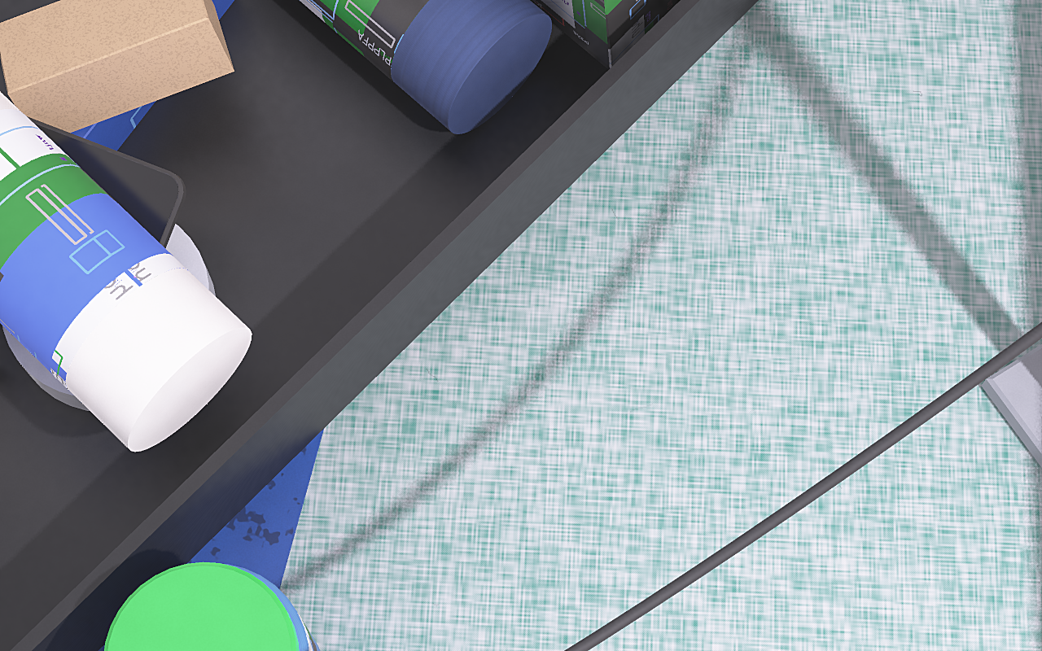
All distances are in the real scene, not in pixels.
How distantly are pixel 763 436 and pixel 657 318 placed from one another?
0.08m

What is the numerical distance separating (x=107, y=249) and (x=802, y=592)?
1.195 feet

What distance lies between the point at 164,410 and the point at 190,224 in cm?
15.4

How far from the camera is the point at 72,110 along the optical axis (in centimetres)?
94.0

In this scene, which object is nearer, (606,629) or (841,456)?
(606,629)

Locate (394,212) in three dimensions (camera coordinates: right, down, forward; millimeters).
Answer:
(-65, -58, 983)

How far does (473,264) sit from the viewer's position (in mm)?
954

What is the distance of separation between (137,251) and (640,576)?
284mm

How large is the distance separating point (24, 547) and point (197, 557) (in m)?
0.08

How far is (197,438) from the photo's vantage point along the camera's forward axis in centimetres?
94.4

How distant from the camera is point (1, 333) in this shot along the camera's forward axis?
0.96m

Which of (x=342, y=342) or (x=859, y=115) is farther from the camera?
(x=859, y=115)

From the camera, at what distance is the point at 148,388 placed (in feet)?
2.72

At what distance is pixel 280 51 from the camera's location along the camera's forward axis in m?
1.01

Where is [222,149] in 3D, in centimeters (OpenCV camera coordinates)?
(-15.5, -9.1, 99.5)

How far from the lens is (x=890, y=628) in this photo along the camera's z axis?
916 millimetres

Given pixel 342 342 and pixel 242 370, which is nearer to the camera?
pixel 342 342

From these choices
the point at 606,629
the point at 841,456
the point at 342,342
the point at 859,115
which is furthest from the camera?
the point at 859,115

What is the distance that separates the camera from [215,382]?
888 mm

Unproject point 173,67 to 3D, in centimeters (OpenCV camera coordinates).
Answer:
(-17.0, -12.6, 93.8)

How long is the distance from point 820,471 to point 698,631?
0.10m

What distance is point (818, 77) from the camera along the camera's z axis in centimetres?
101.2

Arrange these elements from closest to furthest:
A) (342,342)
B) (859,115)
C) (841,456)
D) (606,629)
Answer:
1. (606,629)
2. (342,342)
3. (841,456)
4. (859,115)
